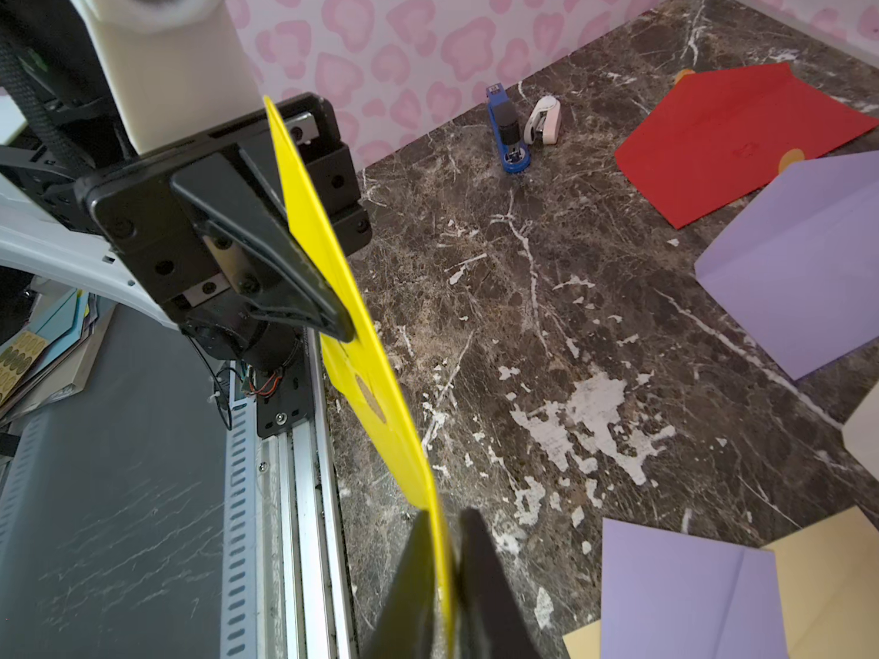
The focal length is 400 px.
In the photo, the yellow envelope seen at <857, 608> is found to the right of the gripper.
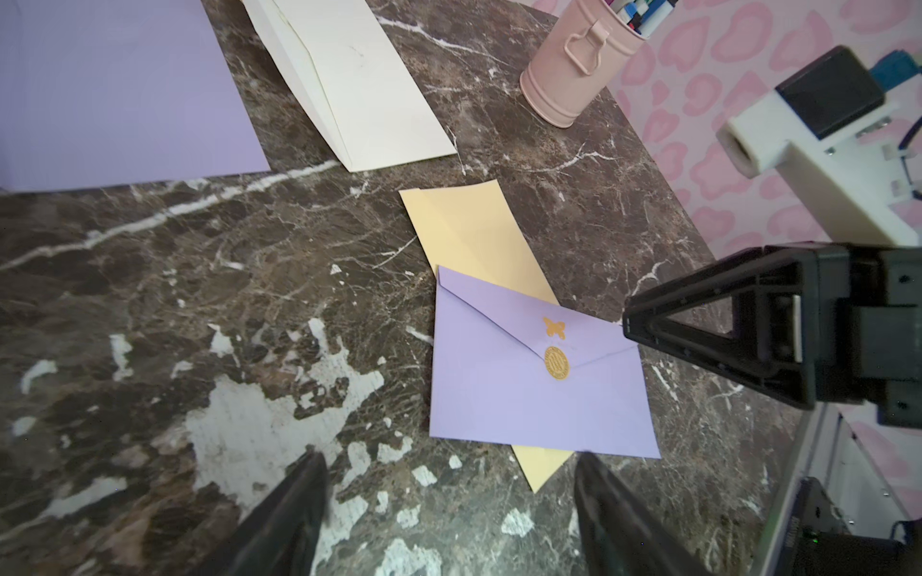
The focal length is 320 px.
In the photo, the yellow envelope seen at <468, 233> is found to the right of the gripper.
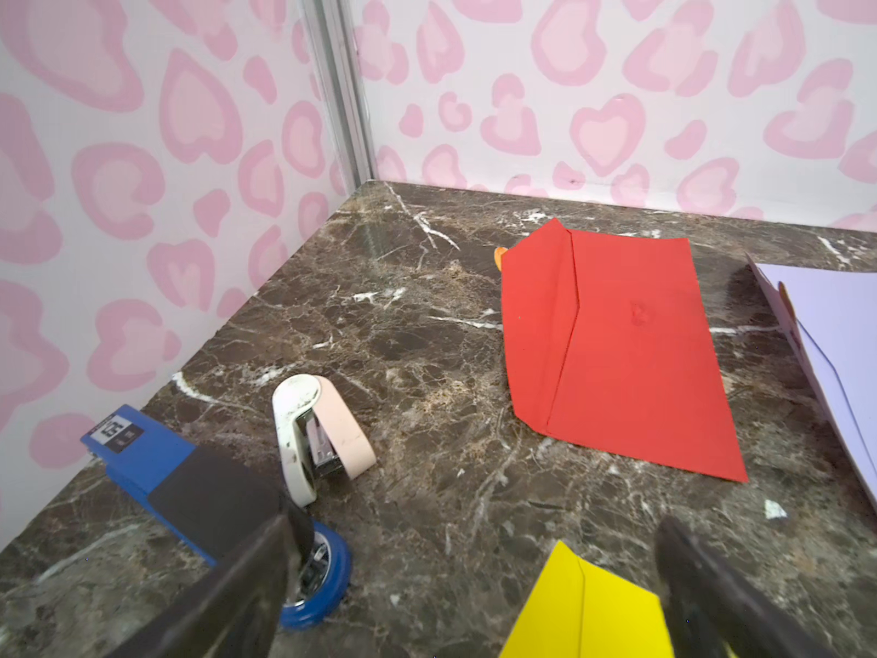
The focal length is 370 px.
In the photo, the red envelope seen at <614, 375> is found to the right of the gripper.
